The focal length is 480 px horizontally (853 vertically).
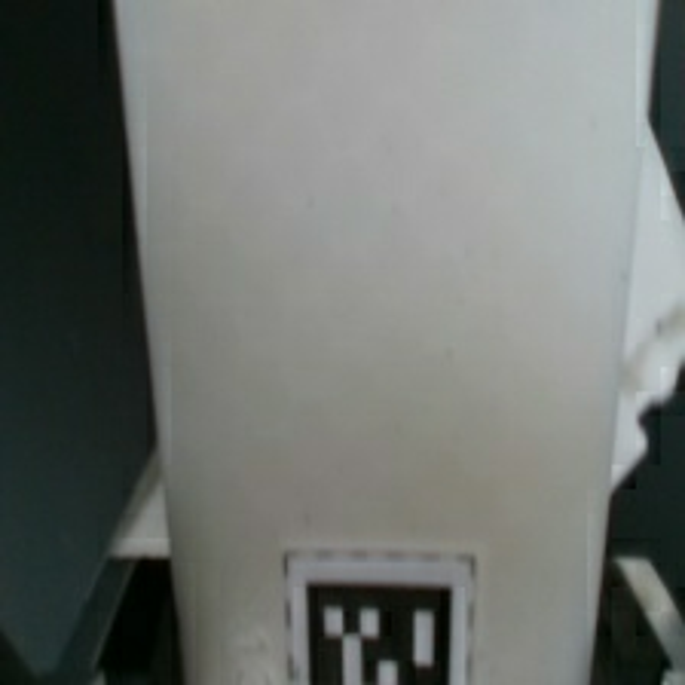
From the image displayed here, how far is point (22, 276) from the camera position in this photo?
0.775 ft

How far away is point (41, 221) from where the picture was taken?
23.1cm

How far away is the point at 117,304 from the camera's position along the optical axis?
9.35 inches

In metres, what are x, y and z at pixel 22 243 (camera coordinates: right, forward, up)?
(-0.156, 0.233, 0.025)

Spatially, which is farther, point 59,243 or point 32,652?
point 32,652

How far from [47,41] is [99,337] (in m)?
0.08

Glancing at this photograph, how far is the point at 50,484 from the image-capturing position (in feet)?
0.85

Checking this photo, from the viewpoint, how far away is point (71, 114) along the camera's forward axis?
221 mm

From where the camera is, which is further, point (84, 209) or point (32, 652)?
point (32, 652)

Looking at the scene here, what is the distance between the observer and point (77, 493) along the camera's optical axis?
0.854ft

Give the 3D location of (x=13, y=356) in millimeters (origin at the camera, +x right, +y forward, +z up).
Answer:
(-169, 245, -5)

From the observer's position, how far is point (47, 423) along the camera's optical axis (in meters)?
0.25

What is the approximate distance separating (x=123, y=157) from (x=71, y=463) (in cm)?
10.0

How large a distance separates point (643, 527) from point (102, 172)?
0.28 meters

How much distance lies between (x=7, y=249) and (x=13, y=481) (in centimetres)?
7.4

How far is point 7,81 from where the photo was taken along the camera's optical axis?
0.718ft

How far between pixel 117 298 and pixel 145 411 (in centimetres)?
3.5

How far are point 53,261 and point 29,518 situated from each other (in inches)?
3.49

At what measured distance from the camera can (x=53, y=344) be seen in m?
0.24

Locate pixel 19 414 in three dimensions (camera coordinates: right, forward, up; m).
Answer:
(-0.170, 0.252, -0.023)
